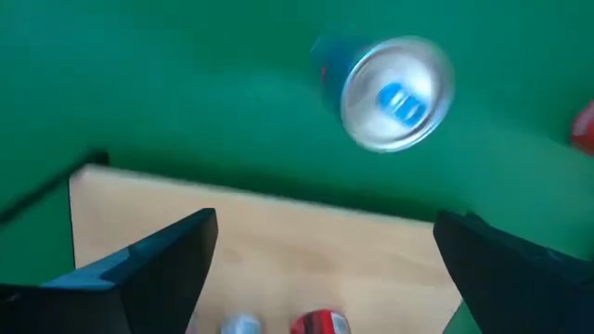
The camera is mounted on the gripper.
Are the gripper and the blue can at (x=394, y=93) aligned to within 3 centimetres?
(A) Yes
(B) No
(B)
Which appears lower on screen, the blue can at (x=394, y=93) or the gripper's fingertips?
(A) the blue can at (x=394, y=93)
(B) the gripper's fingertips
(B)
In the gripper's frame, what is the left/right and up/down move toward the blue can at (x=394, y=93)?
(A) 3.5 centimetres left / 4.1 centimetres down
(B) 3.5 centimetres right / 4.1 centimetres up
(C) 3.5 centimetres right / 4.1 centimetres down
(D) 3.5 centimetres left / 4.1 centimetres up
(B)
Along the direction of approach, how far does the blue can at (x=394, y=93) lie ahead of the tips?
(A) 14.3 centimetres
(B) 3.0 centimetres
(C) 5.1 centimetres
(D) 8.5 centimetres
(C)
